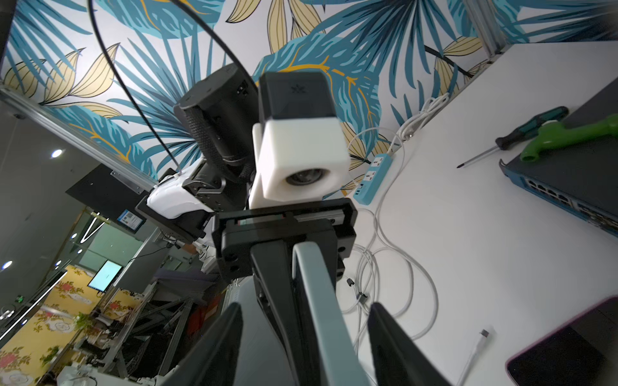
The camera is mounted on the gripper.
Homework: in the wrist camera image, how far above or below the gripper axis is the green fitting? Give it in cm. 1.1 centimeters up
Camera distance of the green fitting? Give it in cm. 31.6 centimeters
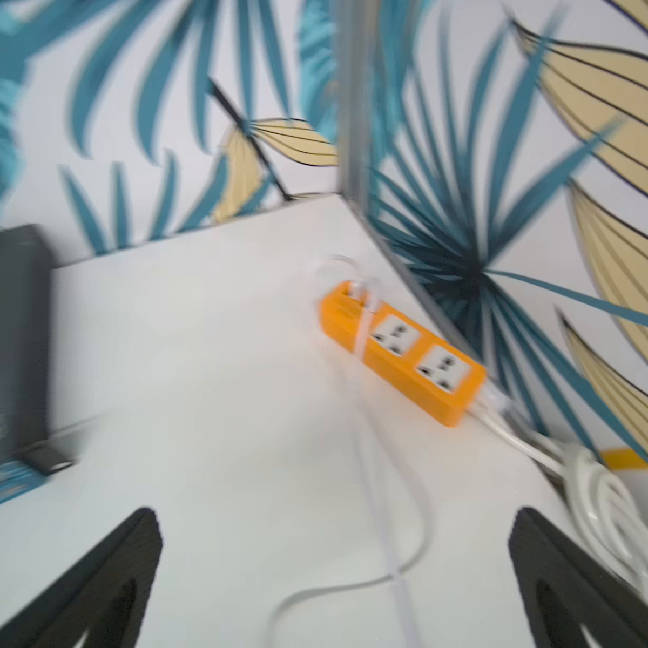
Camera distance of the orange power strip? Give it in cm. 29.6 centimeters
